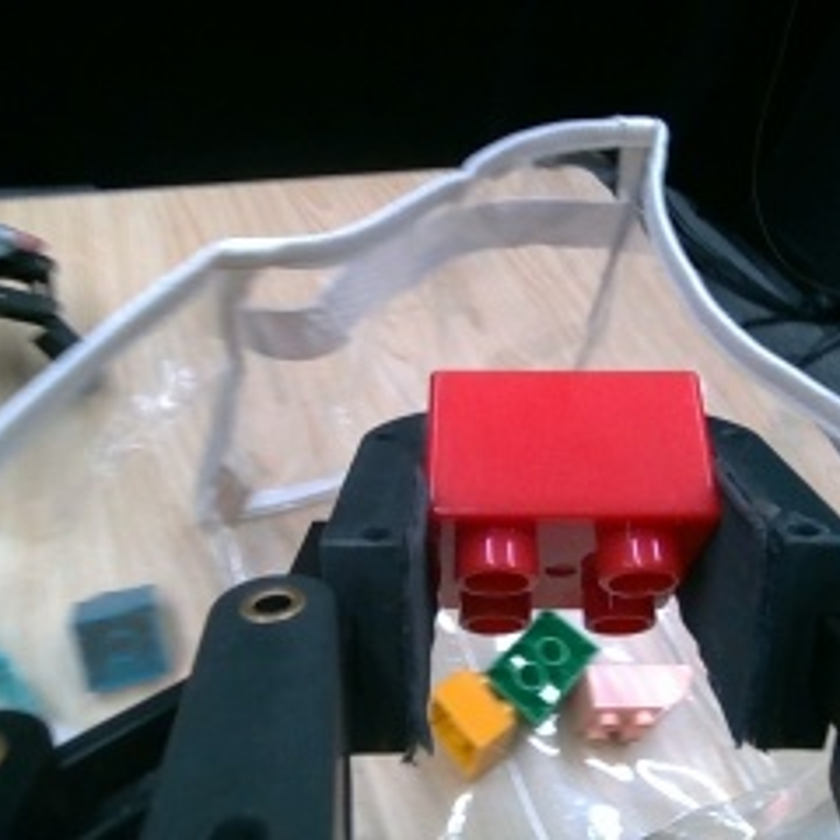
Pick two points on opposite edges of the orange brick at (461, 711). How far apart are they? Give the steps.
Actual size ≈ 3.6 cm
Edge pixels: (439, 687), (500, 755)
Size in the image = √((500 − 439)² + (755 − 687)²) = 91 px
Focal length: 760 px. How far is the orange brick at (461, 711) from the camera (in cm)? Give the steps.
Depth = focal length × actual size / size in the image = 760 × 3.6 / 91 = 30.1 cm
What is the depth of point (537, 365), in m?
0.493
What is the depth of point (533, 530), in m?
0.086
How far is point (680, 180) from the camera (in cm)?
167.4
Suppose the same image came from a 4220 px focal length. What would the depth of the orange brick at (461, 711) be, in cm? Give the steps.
Depth = focal length × actual size / size in the image = 4220 × 3.6 / 91 = 166.9 cm
